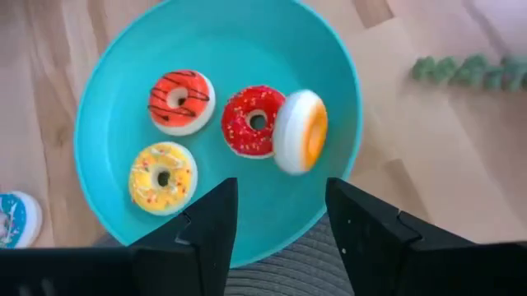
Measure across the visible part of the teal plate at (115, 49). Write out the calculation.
Real span: about 18.9 cm
Opposite edges: (74, 134), (360, 134)
Span in pixels = 360 - 74 = 286 px
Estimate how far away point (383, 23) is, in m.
0.197
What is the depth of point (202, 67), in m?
0.206
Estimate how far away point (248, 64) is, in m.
0.202
